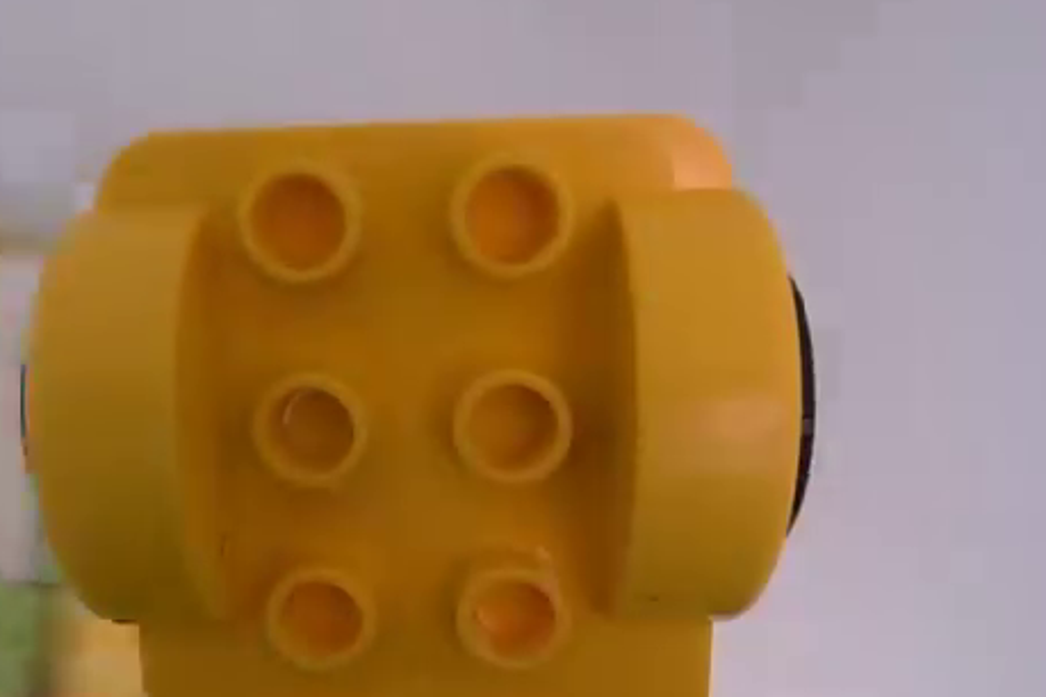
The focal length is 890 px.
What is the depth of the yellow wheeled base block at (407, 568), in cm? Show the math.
Actual span ≈ 5.7 cm
Edges: (62, 568), (773, 568)
Span in the image = 773 - 62 = 711 px
Distance from the camera = focal length · actual span / span in the image = 890 · 5.7 / 711 = 7.1 cm
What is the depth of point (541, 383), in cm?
7.1
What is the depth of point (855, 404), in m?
0.27
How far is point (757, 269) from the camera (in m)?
0.07
